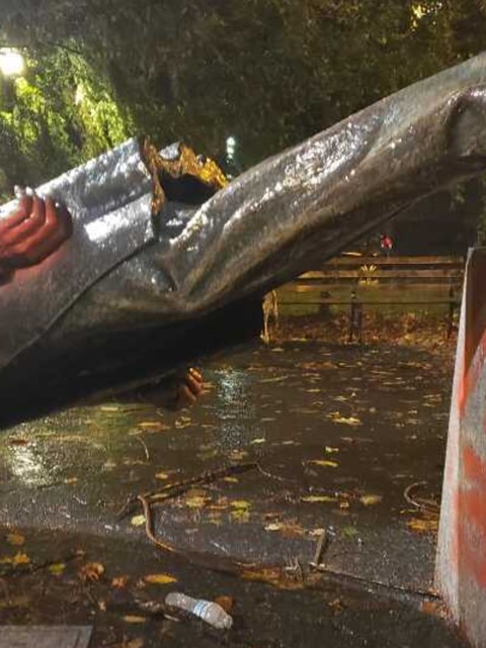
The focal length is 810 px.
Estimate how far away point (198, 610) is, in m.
3.793
